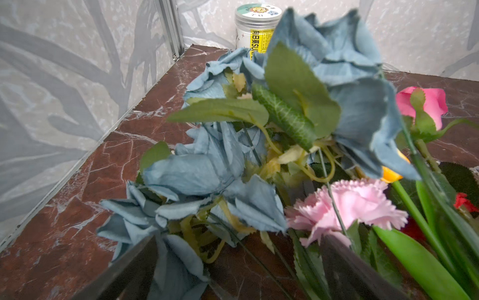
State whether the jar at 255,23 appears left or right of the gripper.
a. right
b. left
a. right
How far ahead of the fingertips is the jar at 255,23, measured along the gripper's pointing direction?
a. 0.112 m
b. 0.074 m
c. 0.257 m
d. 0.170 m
c. 0.257 m
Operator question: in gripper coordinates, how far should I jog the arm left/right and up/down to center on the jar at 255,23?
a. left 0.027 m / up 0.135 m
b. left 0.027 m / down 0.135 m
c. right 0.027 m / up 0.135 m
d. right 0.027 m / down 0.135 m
c. right 0.027 m / up 0.135 m
